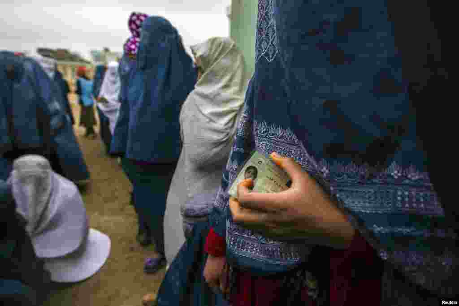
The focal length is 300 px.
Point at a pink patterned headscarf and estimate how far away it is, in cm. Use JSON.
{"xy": [135, 32], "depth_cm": 221.9}
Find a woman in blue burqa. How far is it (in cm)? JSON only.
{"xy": [155, 122], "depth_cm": 165.0}
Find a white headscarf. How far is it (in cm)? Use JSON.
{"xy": [111, 94], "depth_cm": 349.1}
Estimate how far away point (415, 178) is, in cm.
52.8
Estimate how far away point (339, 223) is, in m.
0.564
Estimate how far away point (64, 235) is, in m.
1.862
